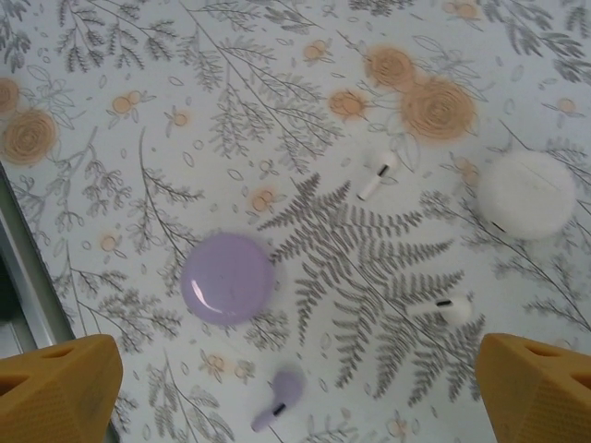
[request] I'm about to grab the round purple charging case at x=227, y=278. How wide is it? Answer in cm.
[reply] Approximately 4.9 centimetres.
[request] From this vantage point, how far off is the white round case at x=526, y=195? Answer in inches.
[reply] About 7.5 inches.
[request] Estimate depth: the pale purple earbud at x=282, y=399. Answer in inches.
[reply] It's 7.5 inches away.
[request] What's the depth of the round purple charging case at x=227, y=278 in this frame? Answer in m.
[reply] It's about 0.192 metres away.
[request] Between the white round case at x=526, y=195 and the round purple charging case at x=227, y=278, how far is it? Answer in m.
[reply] I'd say 0.164 metres.
